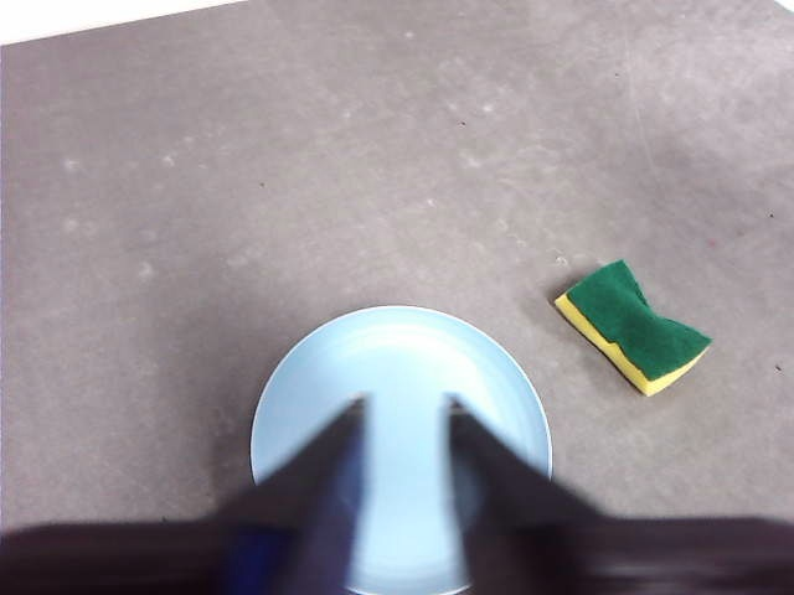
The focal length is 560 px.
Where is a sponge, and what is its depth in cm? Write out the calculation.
Location: (634, 325)
Opposite edges: (586, 276), (683, 374)
Size in the image = sqrt((683 - 586)**2 + (374 - 276)**2) = 138 px
Physical size ~ 10.5 cm
Depth = focal length * physical size / size in the image = 560 * 10.5 / 138 = 42.6 cm
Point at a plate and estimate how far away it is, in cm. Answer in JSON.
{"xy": [397, 353], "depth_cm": 43.7}
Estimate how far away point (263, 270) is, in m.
0.475
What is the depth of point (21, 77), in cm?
57.2
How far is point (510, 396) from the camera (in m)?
0.423
